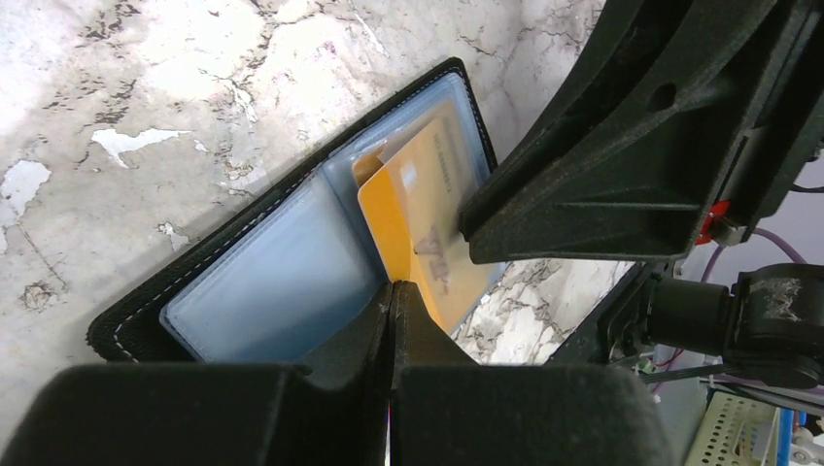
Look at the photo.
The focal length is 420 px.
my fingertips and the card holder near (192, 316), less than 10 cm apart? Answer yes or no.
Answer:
Yes
